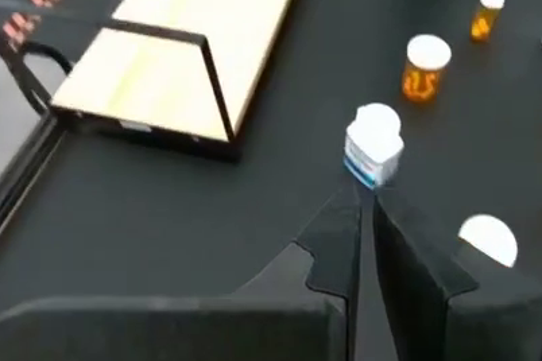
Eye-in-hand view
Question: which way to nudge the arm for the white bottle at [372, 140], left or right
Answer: right

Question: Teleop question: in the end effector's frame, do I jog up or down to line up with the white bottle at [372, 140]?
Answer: down

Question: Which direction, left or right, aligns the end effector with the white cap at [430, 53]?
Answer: right

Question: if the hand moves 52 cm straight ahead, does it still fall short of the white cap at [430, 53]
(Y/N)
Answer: N.

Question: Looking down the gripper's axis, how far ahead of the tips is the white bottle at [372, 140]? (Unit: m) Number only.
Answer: 0.265

